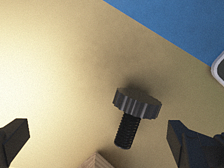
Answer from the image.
Query: Give the depth of the bolt at pixel (135, 107) relative to the camera. A rough figure will do. Spell it out.
Result: fifteen centimetres
Query: In which direction and by how much should the end effector translate sideways to align with the bolt at pixel (135, 107)? A rough figure will do. Spell it out.
Result: right by two centimetres
